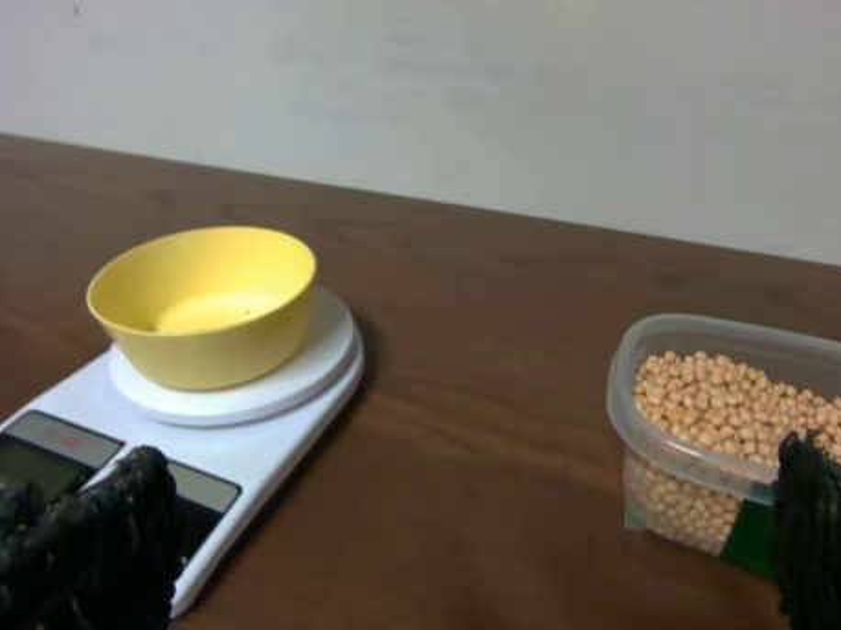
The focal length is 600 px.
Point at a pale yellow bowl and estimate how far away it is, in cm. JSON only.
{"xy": [199, 300], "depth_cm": 37.0}
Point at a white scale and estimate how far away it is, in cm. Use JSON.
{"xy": [235, 434], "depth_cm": 30.8}
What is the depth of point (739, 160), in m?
0.530
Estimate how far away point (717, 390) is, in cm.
28.8
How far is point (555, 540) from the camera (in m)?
0.286
